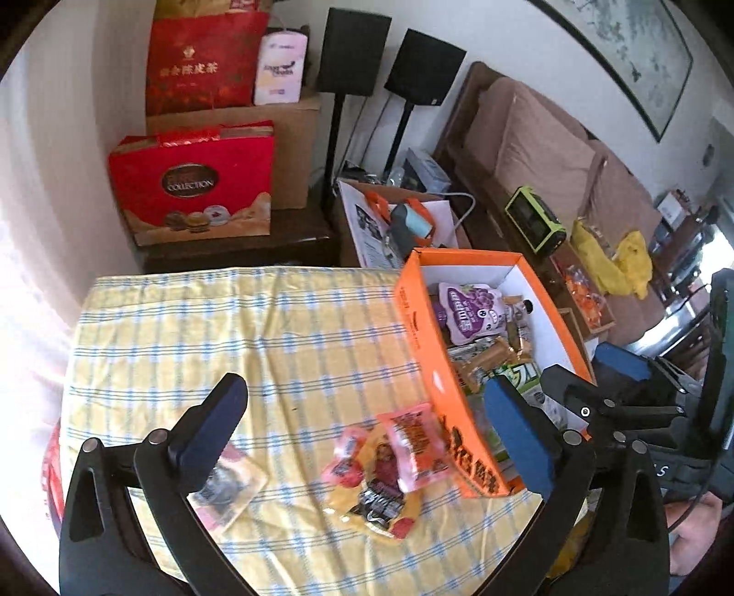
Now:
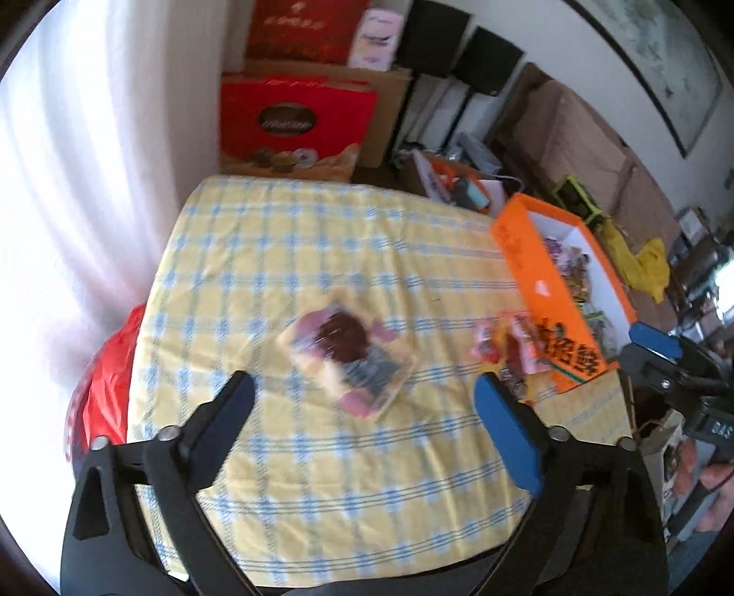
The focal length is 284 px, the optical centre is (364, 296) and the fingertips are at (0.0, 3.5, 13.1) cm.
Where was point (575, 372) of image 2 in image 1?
[476, 484]
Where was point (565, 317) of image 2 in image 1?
[458, 421]
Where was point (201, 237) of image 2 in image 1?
[90, 348]
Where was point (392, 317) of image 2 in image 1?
[239, 435]
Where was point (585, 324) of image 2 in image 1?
[478, 435]
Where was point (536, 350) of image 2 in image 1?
[421, 461]
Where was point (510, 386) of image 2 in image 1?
[376, 508]
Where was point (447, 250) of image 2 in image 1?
[323, 337]
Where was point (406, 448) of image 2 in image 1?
[254, 559]
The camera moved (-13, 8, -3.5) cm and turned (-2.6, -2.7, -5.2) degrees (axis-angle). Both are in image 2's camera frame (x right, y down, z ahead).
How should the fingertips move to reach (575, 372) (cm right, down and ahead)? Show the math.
Match in image 1: (476, 484)
Lens distortion: too large to triangulate
Depth by eye: about 22.7 cm
Right of the camera: about 21.9 cm
Down from the camera: about 7.9 cm
Offset = (right, down, depth) - fingertips = (21.9, 7.9, 22.7) - (0.0, 3.5, 13.1) = (21.9, 4.4, 9.6) cm
Between the fingers? no
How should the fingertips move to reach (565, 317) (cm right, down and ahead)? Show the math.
Match in image 1: (458, 421)
Lens distortion: too large to triangulate
Depth by eye: about 24.1 cm
Right of the camera: about 20.9 cm
Down from the camera: about 2.2 cm
Offset = (right, down, depth) - fingertips = (20.9, 2.2, 24.1) - (0.0, 3.5, 13.1) = (20.9, -1.3, 11.0) cm
Between the fingers? no
